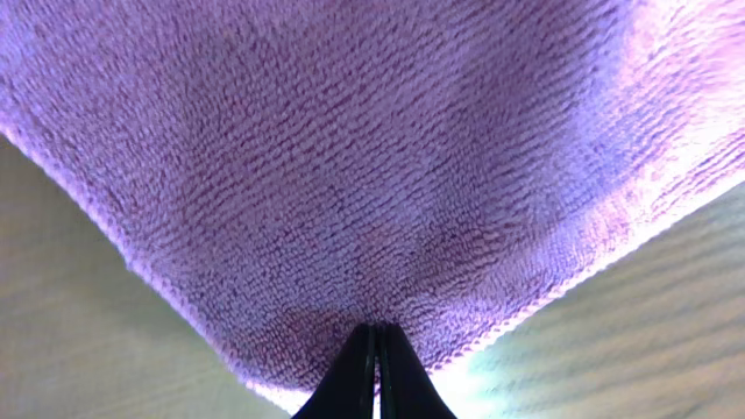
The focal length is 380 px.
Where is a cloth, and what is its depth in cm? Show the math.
Pixel: (373, 163)
Edges: (79, 206), (702, 206)
Size in the image = 702 − 79 = 623 px
Real size ≈ 14.1 cm
Depth = focal length × real size ÷ size in the image = 380 × 14.1 ÷ 623 = 8.6 cm
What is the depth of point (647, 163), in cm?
8.4
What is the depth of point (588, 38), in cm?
7.8
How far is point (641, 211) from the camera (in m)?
0.086
